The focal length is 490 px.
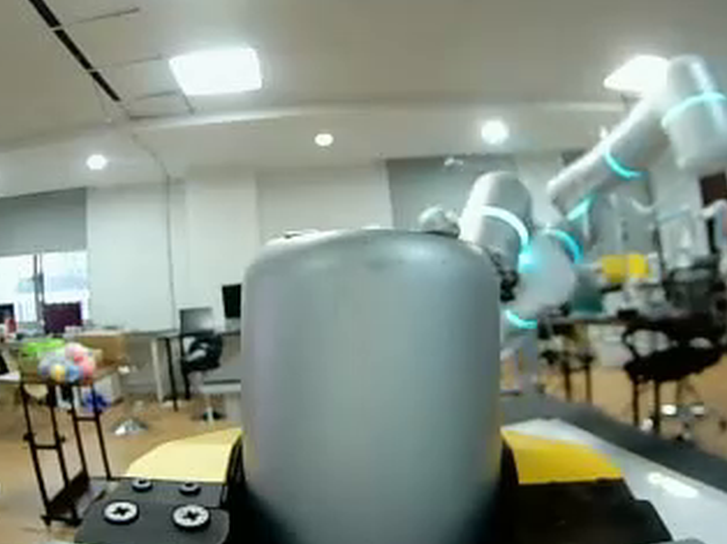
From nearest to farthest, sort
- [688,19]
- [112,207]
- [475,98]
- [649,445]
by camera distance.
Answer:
[649,445], [688,19], [475,98], [112,207]

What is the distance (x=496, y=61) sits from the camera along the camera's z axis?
11.439 feet

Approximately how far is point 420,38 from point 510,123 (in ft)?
6.902

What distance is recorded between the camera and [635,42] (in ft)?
10.258

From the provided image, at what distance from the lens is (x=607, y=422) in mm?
686

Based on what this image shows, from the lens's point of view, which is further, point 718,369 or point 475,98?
point 475,98

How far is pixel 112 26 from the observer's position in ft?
7.666

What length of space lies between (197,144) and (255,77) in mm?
1306

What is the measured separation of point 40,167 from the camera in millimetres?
4181

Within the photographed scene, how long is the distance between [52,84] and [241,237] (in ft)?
8.959

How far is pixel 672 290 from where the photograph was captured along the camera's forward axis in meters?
2.699

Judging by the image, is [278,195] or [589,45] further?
[278,195]

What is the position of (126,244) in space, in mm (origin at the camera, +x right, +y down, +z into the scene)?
(-2664, -264, 5051)

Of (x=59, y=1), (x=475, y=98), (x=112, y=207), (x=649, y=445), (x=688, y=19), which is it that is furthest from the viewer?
(x=112, y=207)

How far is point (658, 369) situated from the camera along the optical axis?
6.933 feet

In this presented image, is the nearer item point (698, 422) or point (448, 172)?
point (698, 422)

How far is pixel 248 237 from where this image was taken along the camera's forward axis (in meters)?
5.235

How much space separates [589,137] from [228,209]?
440.9 centimetres

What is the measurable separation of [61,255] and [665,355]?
583.7 centimetres

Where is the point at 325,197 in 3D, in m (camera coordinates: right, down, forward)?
(-0.423, -0.813, 5.358)

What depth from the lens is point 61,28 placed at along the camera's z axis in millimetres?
2201

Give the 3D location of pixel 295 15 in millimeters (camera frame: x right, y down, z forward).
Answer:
(-424, -1528, 2630)

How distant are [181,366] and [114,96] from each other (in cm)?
260.2
